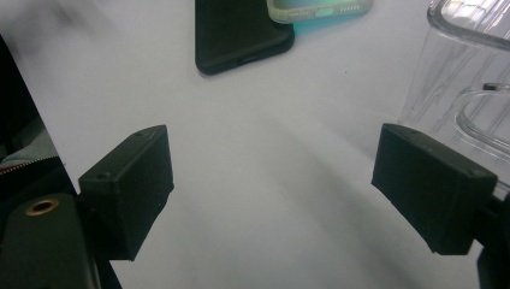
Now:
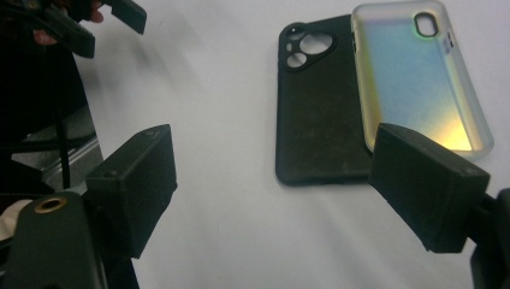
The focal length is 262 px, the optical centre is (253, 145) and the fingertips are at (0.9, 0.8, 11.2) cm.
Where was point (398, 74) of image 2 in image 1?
out of view
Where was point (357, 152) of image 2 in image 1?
[264, 25]
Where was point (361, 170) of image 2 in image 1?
[268, 39]
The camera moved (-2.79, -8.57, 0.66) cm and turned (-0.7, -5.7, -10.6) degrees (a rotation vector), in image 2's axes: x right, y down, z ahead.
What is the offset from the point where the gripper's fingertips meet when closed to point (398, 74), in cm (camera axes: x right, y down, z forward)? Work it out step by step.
In image 1: out of view, so can't triangulate
Estimated depth ≈ 20.3 cm
Right of the camera = (x - centre x) * depth / focal length = (398 - 253) * 20.3 / 262 = 11.2 cm
Down from the camera = (y - centre y) * depth / focal length = (74 - 145) * 20.3 / 262 = -5.5 cm
From the fingertips = (right, down, depth) - fingertips = (11.2, -5.5, 20.3) - (0.9, 0.8, 11.2) = (10.3, -6.3, 9.1) cm
Between the fingers? no
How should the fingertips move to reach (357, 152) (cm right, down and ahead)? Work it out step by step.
In image 1: (264, 25)
Lens distortion: small
Without the rotation = (264, 25) rotated by (0.7, 5.7, 10.6) degrees = (313, 26)
Parallax in y = 26 - 152 = -126 px
Pixels from centre = 26 - 145 = -119 px
Depth = (focal length * move down - pixels from centre * move ahead) / parallax = (262 * (-8.57) - (-119) * 0.66) / (-126) = (-2245.34 - (-78.54)) / (-126) = -2166.8 / (-126) = 17.2 cm
Right of the camera = (x - centre x) * depth / focal length = (357 - 253) * 17.2 / 262 = 6.8 cm
Down from the camera = (y - centre y) * depth / focal length = (152 - 145) * 17.2 / 262 = 0.5 cm
From the fingertips = (right, down, depth) - fingertips = (6.8, 0.5, 17.2) - (0.9, 0.8, 11.2) = (5.9, -0.3, 6.0) cm
Between the fingers? no
